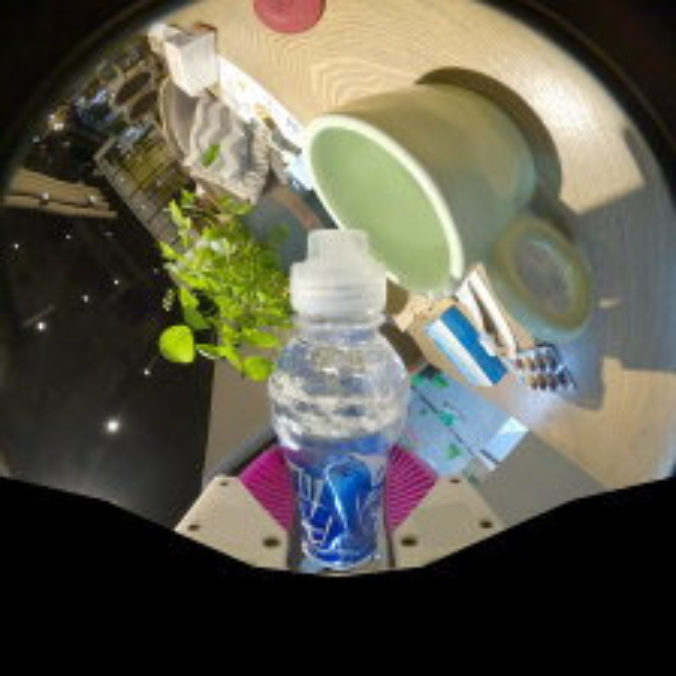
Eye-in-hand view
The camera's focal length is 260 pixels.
Q: Can you tell how far the pale green mug located at [424, 176] is from the camera? Report lengths in centimeters.
A: I'd estimate 6.2 cm.
Q: Depth reading at the leafy green plant located at [224, 279]? Report lengths in centimeters.
A: Roughly 28.9 cm.
Q: Distance of point [436, 445] from the lens? Report lengths in centimeters.
A: Depth: 106.7 cm.
Q: Tell me how far into the scene point [197, 451] sits, measured from the camera. Report lengths in centimeters.
A: The camera is 232.8 cm from point [197, 451].
Q: camera to point [532, 221] distance pls
Report lengths in centimeters.
A: Looks like 9.8 cm.
Q: Say which is nearer to the lens: point [466, 191] or point [140, 248].
A: Point [466, 191] is closer to the camera.
Q: Which is the more distant of point [436, 255] and point [454, 442]?
A: point [454, 442]
